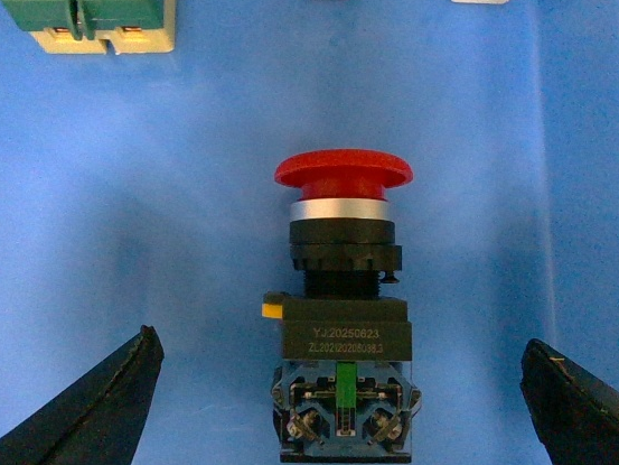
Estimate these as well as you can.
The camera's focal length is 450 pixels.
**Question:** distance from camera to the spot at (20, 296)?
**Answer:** Close to 13.6 centimetres.

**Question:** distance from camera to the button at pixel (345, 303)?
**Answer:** Close to 10.7 centimetres.

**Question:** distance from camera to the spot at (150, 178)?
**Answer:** Close to 14.4 centimetres.

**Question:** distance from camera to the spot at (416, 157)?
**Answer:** Close to 15.0 centimetres.

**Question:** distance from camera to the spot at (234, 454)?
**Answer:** Close to 13.2 centimetres.

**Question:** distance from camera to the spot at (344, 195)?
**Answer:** Close to 11.4 centimetres.

